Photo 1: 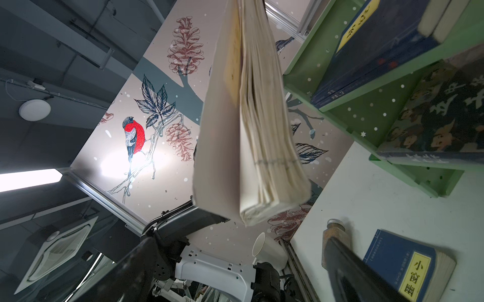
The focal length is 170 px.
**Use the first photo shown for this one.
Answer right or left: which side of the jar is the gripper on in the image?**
Left.

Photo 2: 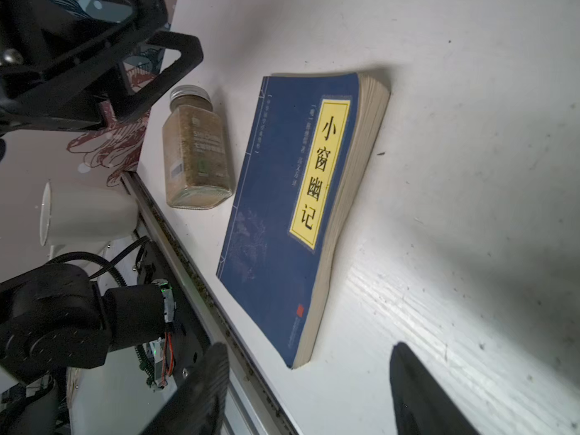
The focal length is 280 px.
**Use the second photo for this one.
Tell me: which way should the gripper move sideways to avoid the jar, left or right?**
Right.

